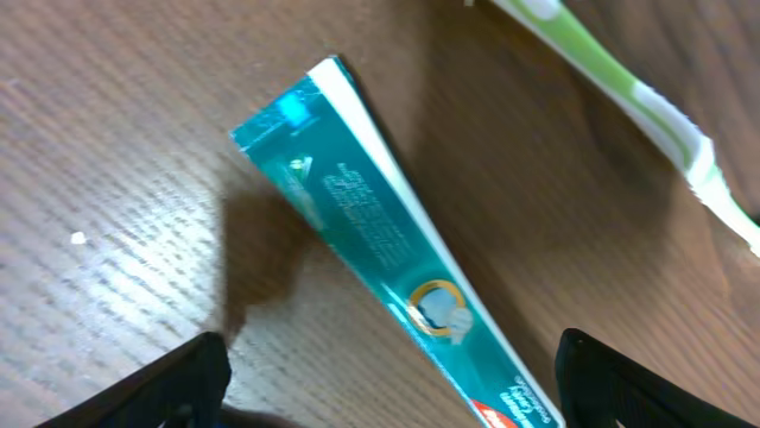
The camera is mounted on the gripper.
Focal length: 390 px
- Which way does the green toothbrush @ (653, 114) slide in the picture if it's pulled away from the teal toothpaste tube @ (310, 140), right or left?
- right
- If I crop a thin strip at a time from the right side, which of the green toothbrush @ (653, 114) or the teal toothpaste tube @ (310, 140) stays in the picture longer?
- the teal toothpaste tube
